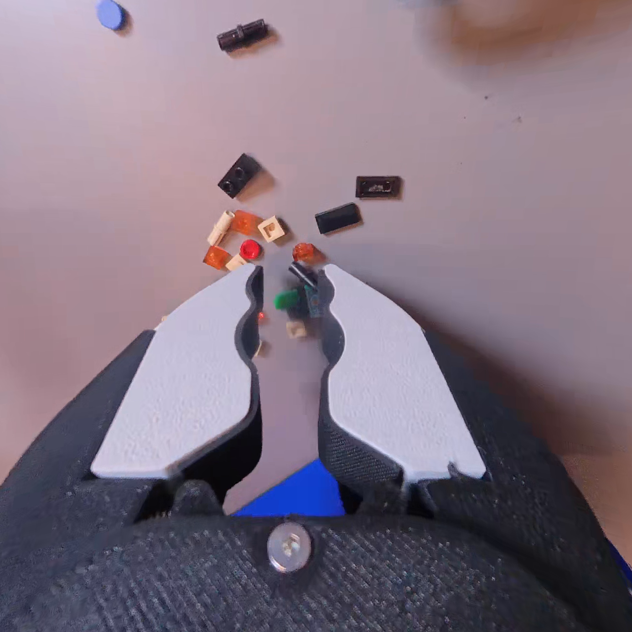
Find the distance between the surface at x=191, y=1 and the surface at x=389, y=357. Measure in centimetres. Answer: 12.6 centimetres
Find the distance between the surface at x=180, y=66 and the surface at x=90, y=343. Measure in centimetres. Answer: 13.0 centimetres
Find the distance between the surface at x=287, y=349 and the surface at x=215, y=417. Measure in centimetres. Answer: 10.7 centimetres
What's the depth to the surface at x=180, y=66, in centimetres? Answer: 11.8 centimetres
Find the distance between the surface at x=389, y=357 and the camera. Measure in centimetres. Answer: 8.9 centimetres
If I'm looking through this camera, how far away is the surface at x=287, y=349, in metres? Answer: 0.179 metres
